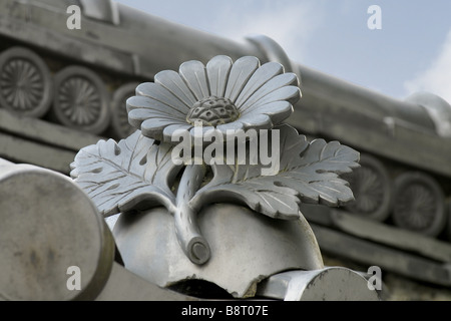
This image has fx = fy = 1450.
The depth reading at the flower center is 1.88 metres.
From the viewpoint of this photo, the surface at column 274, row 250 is 1.79 metres away.
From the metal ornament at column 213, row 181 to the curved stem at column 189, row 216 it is 0.07 metres.
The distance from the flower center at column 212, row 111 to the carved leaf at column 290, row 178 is 0.13 metres.
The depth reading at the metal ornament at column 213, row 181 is 1.83 metres.
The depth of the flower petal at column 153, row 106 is 1.93 metres.
